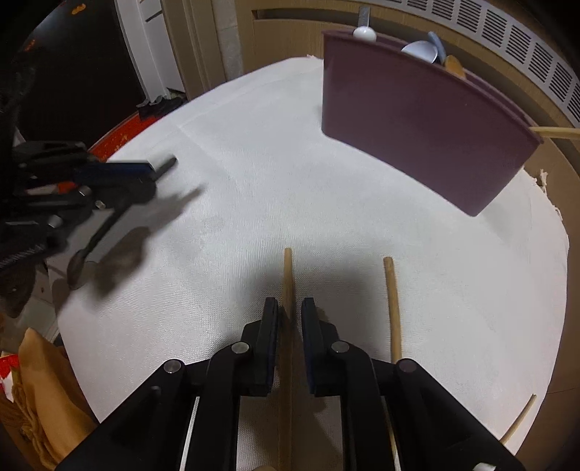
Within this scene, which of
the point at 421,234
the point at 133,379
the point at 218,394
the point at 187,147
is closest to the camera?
the point at 218,394

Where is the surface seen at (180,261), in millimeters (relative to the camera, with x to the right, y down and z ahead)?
(-74, 11, 139)

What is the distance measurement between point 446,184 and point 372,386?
0.16m

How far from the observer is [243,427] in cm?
9.2

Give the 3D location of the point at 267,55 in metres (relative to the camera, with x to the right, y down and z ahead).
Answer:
(-0.050, -0.440, 0.377)

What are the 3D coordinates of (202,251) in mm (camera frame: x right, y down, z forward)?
(-58, 4, 142)

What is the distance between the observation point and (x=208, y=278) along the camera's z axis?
133 millimetres

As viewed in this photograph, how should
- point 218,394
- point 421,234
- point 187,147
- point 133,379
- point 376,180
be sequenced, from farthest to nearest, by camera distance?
point 187,147, point 376,180, point 421,234, point 133,379, point 218,394

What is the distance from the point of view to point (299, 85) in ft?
0.81

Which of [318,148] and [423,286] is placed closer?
[423,286]

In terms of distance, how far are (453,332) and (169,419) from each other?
158 millimetres

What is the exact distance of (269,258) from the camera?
0.454 ft

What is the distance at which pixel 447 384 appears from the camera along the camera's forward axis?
0.309 ft

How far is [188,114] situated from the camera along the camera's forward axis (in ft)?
0.76

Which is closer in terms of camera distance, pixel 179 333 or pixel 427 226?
pixel 179 333

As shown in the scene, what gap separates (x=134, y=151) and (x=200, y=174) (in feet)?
0.42

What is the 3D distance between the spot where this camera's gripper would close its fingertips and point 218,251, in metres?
0.06

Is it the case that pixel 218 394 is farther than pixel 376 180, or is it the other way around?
pixel 376 180

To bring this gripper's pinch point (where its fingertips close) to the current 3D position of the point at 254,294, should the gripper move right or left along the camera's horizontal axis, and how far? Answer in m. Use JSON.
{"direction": "left", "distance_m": 0.021}

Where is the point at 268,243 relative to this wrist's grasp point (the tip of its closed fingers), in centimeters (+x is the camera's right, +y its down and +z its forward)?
(-1.4, -3.8, 1.4)

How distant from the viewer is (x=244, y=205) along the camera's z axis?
0.16m

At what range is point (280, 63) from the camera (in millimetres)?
301

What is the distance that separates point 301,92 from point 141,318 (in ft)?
0.97

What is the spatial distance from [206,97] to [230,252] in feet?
0.84

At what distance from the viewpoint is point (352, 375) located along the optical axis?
0.208 ft

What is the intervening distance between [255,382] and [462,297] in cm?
14.4

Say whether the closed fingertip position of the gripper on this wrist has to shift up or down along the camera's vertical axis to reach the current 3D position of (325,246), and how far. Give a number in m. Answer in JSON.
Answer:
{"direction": "up", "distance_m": 0.036}
